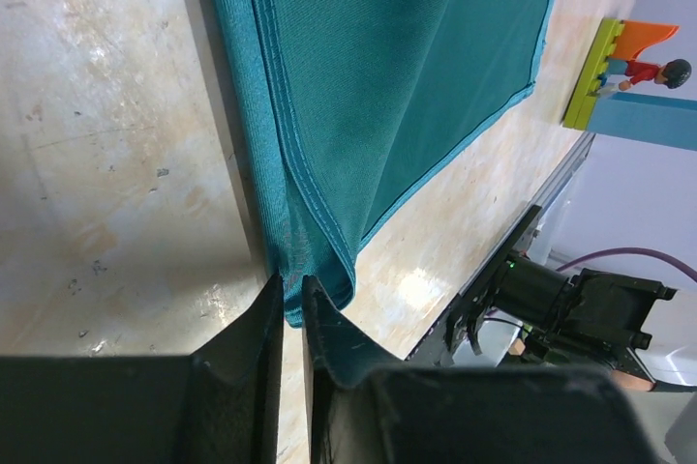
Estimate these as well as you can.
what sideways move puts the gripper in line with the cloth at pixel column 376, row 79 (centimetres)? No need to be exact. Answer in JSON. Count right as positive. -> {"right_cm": 3}
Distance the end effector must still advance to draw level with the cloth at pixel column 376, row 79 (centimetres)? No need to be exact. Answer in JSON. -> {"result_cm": 6}
